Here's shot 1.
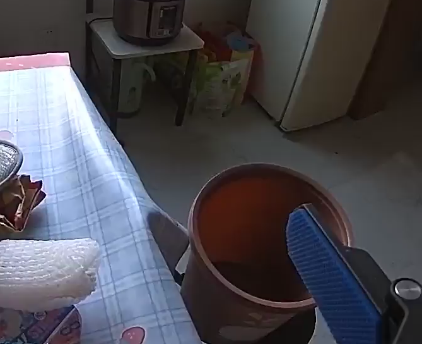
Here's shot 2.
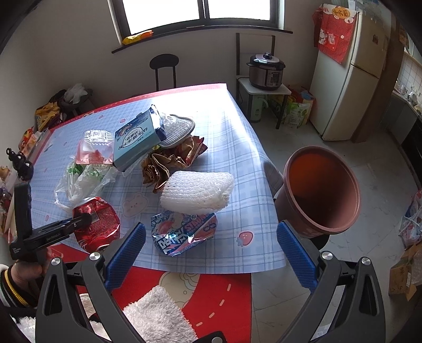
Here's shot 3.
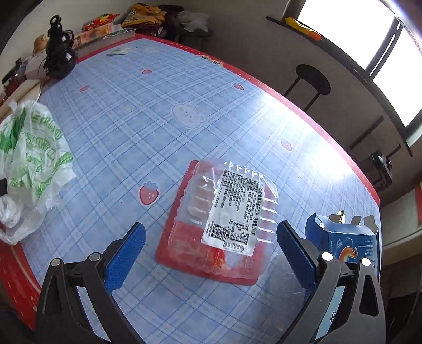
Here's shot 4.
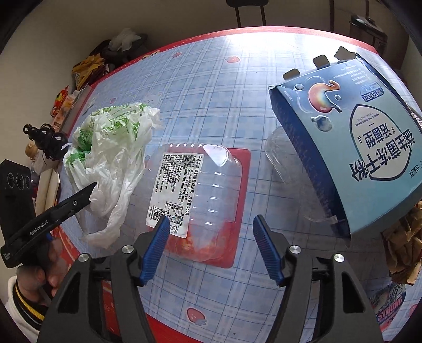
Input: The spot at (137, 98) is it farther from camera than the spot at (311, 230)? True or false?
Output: True
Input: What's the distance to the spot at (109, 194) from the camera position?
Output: 14 centimetres
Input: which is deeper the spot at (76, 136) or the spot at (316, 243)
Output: The spot at (76, 136)
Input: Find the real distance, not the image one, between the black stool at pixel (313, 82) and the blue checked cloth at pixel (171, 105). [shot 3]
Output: 89 centimetres
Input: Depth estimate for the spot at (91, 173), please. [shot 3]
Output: 18 centimetres
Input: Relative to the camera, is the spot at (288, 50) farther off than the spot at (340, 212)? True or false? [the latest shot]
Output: True
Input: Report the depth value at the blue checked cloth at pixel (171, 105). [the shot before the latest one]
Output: 27 centimetres
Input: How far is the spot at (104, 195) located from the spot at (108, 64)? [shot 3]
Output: 41 centimetres
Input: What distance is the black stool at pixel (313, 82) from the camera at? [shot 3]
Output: 69 centimetres
